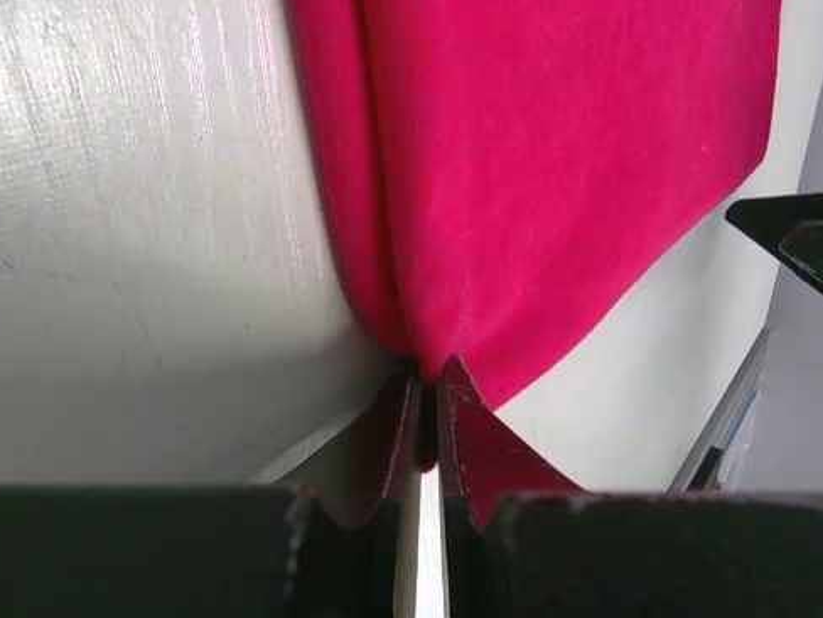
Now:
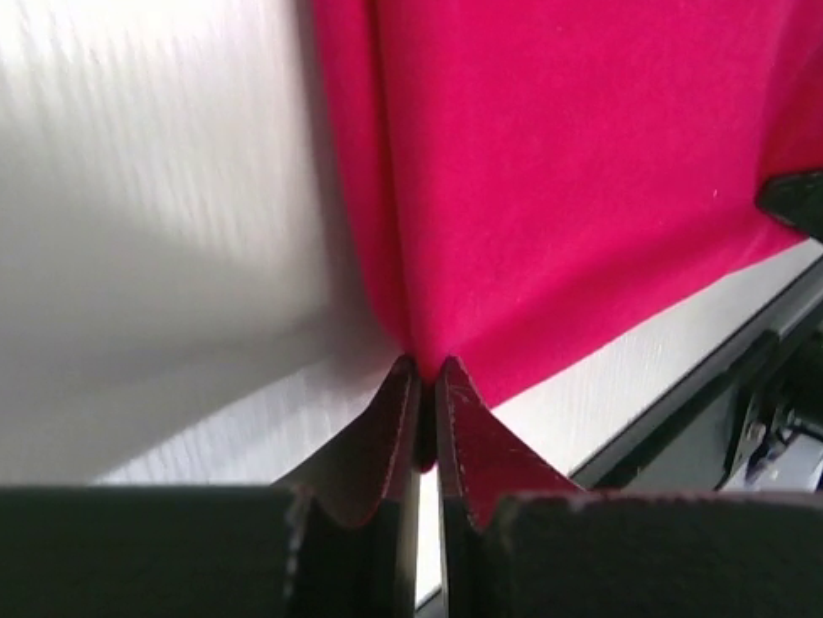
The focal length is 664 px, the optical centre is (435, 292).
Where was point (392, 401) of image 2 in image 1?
on the gripper
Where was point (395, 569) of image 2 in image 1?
on the gripper
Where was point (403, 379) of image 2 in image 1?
on the gripper
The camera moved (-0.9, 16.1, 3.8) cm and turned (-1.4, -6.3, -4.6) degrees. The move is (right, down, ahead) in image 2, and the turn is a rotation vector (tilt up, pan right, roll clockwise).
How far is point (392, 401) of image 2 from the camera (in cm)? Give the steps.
In image 1: it moves with the camera, so can't triangulate
Depth ≈ 11.2 cm
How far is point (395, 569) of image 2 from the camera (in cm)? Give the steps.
In image 1: it moves with the camera, so can't triangulate
Depth ≈ 4.7 cm
